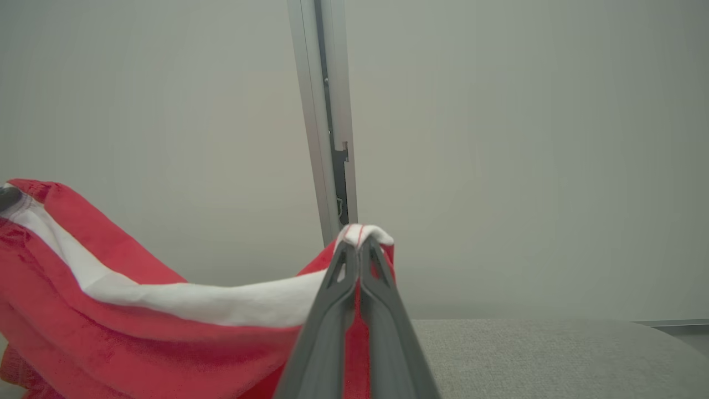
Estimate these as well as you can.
closer to camera: the point at column 483, row 172 or the point at column 144, row 228?
The point at column 483, row 172
distance from camera to the point at column 388, row 66? A rough figure will do.
About 36 cm
Report the point-to-point distance between the point at column 502, row 100 and the point at column 388, row 66. A rough figure will do.
About 16 cm
What's the camera's distance to the point at column 198, row 211? A rough figure will do.
About 48 cm
Looking at this photo, what's the depth of the point at column 502, row 100? A rough figure will do.
About 36 cm
